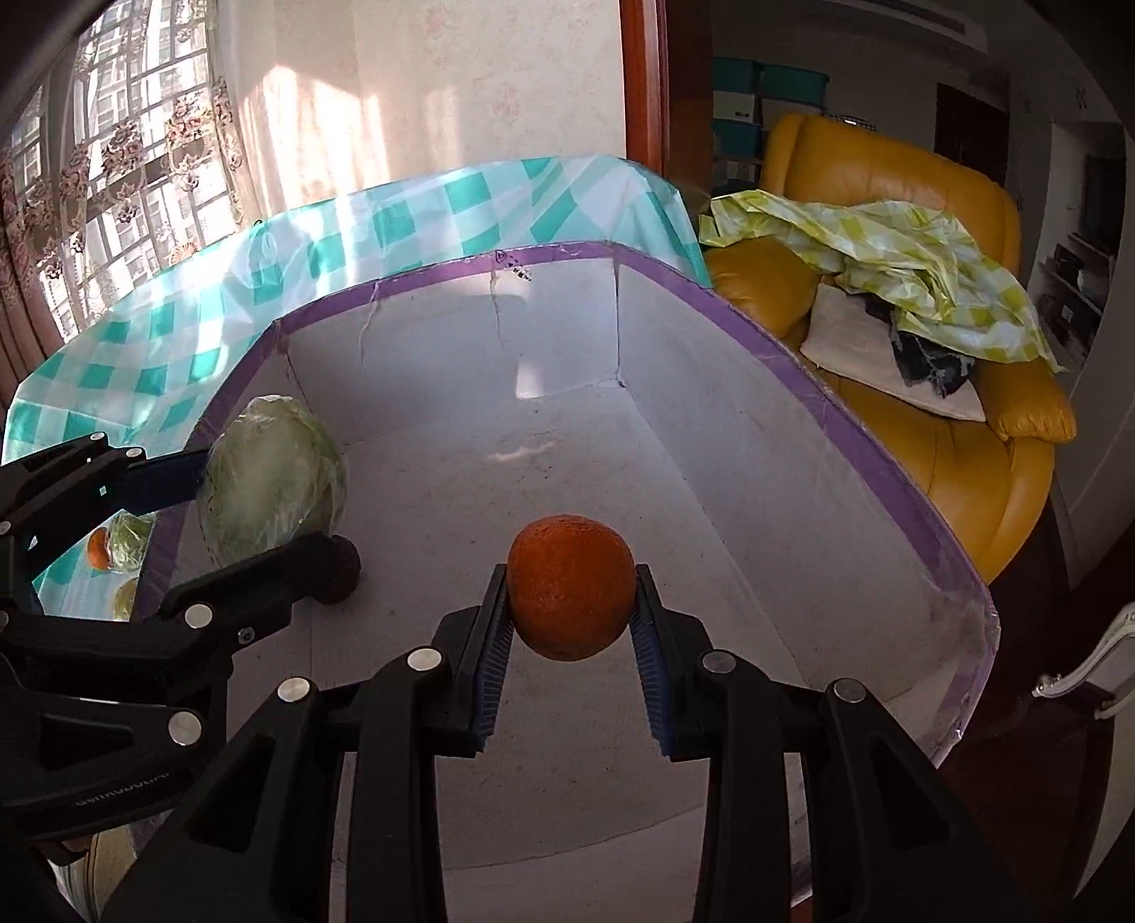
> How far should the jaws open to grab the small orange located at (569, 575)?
3.0 centimetres
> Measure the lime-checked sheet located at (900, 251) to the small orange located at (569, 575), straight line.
101.7 centimetres
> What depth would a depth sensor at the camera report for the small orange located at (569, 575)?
9.6 centimetres
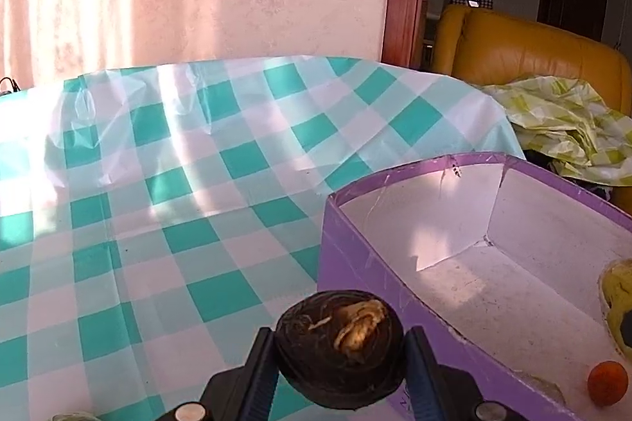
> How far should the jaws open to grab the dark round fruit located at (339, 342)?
3.6 centimetres
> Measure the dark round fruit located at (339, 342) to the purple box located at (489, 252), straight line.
37.5 centimetres
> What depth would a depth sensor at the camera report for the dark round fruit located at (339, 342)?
10.8 centimetres
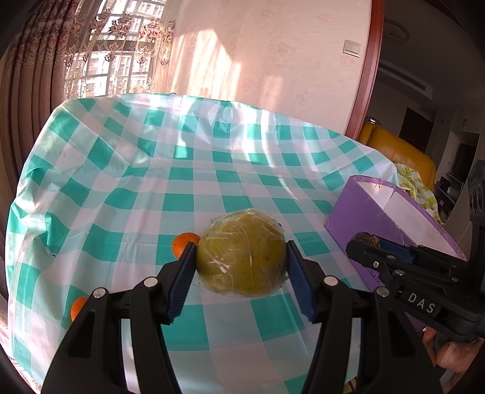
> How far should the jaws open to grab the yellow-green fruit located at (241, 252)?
5.4 centimetres
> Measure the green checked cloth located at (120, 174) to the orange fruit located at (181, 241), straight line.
27.0 centimetres
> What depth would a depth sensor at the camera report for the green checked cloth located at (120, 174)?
36.1 centimetres
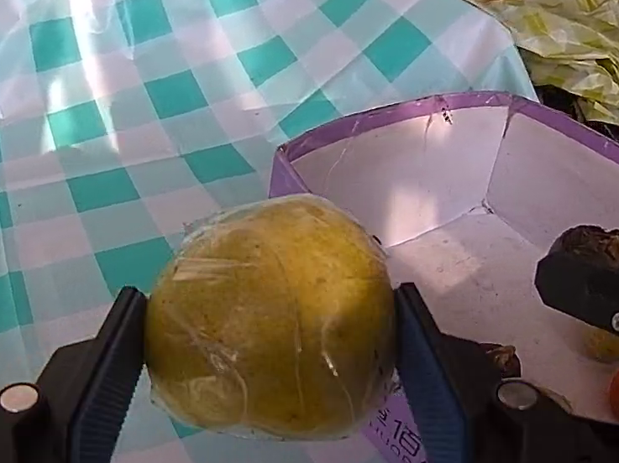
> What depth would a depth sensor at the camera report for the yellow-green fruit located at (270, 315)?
10.0 centimetres
